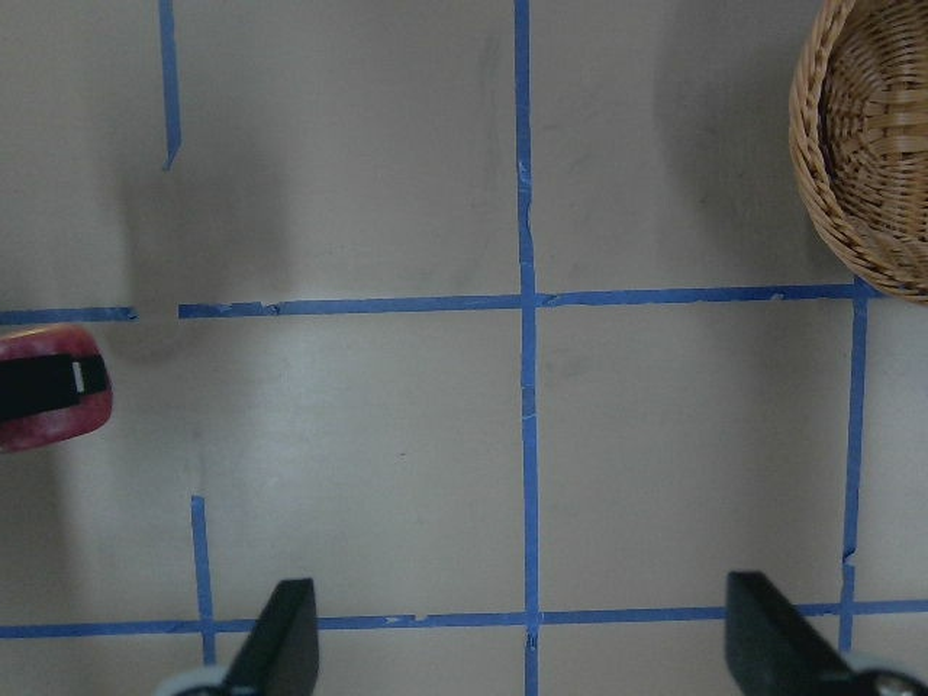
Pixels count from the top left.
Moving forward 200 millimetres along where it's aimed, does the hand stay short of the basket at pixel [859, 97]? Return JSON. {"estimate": true}
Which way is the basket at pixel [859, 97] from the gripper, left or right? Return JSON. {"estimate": "right"}
